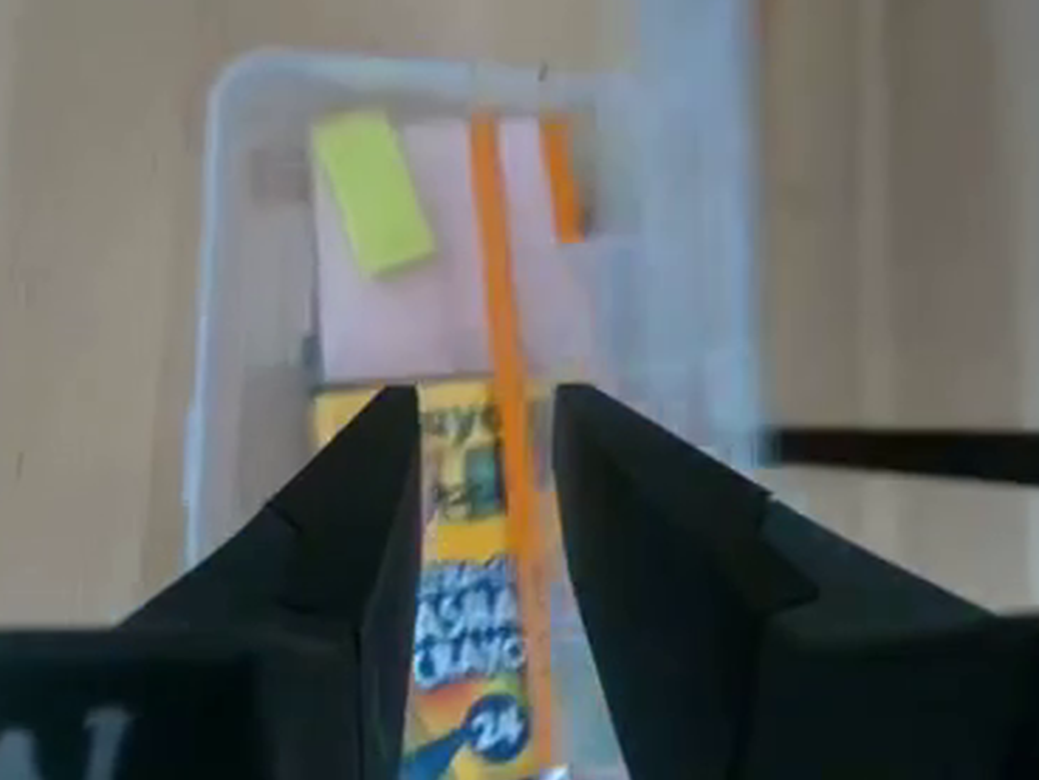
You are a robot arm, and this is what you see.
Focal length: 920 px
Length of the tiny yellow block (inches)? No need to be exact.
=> 2 in
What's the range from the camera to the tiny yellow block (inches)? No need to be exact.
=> 10 in
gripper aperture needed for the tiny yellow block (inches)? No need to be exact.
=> 1 in
